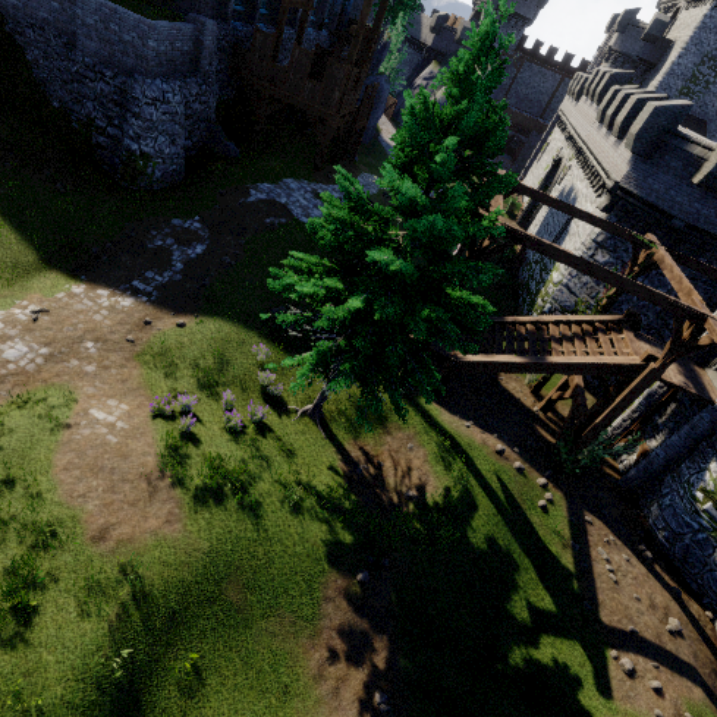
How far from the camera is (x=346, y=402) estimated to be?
1564cm

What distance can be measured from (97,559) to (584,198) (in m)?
28.4

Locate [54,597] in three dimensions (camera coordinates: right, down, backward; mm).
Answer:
(-5872, 4607, -8643)

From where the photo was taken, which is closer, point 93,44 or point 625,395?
point 625,395

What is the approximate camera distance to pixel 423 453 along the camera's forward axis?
49.5 feet

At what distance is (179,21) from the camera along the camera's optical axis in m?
19.7

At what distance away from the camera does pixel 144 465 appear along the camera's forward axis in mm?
11357

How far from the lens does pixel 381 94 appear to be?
41.8 metres

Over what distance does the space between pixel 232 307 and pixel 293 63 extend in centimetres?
1410

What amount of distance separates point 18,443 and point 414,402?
11.7m

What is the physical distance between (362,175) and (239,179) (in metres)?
11.1

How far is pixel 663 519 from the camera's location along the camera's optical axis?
16.5 m

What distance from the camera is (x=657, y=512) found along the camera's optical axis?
1681 centimetres

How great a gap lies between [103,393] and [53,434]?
80.5 inches

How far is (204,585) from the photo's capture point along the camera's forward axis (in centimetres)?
1009

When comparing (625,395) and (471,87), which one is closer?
(471,87)

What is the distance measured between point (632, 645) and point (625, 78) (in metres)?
32.0

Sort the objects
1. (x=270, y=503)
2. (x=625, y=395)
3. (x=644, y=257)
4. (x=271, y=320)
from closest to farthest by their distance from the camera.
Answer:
1. (x=270, y=503)
2. (x=625, y=395)
3. (x=271, y=320)
4. (x=644, y=257)

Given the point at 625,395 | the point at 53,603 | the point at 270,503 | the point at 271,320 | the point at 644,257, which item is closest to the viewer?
the point at 53,603

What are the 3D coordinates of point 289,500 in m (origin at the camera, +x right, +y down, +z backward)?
(-1.85, 3.72, -12.19)

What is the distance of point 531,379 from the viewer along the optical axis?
22168mm

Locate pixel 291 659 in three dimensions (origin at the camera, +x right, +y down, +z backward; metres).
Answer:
(-1.51, 6.52, -10.15)

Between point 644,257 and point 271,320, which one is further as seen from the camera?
point 644,257
